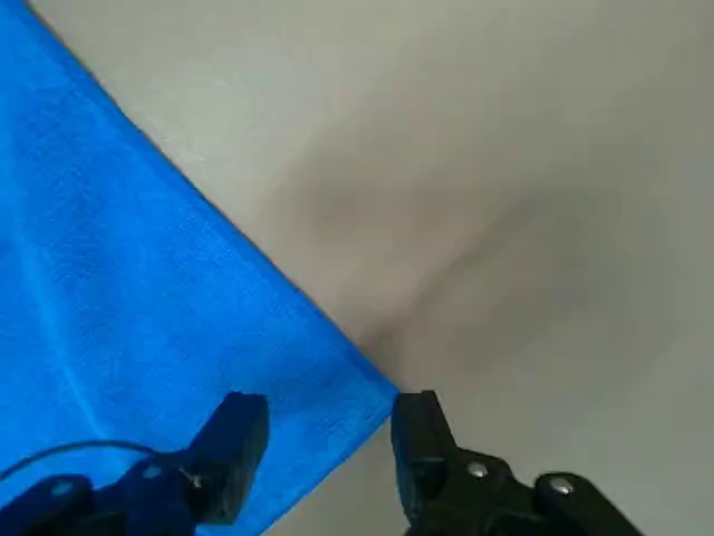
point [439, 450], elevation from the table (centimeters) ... 7.1
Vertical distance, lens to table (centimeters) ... 16.3
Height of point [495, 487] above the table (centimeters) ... 8.4
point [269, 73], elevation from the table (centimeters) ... 0.0
